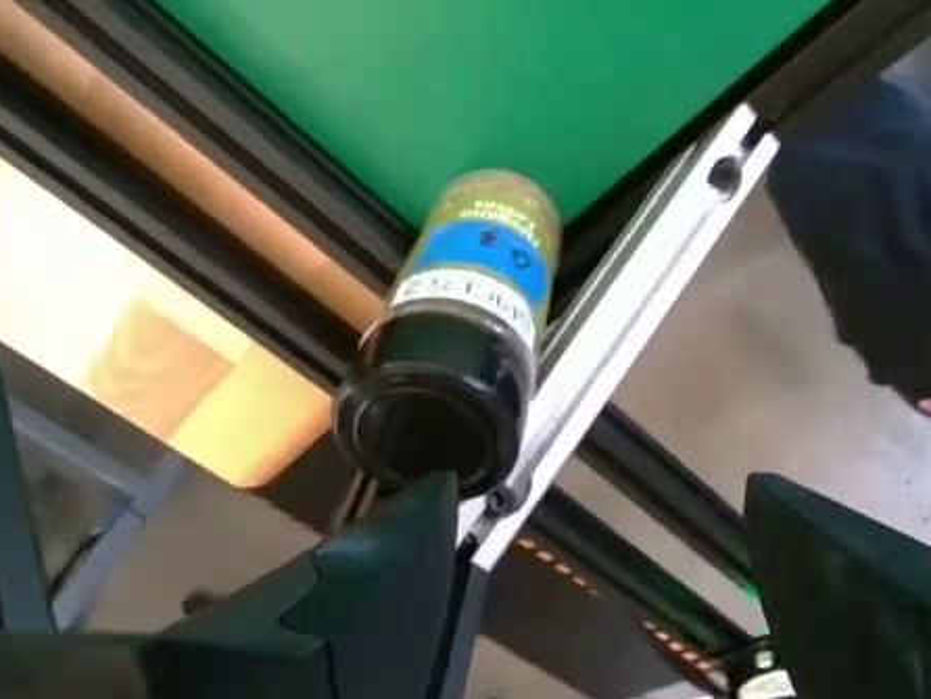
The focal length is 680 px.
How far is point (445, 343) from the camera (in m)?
0.153
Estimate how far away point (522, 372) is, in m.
0.163
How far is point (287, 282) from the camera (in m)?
0.254
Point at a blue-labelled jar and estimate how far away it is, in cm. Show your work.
Location: (451, 314)
Endpoints: (385, 311), (537, 348)
Size in pixels = √((537 − 385)² + (348 − 311)²) = 156 px
True size ≈ 3.8 cm
Depth = focal length × true size / size in pixels = 680 × 3.8 / 156 = 16.6 cm
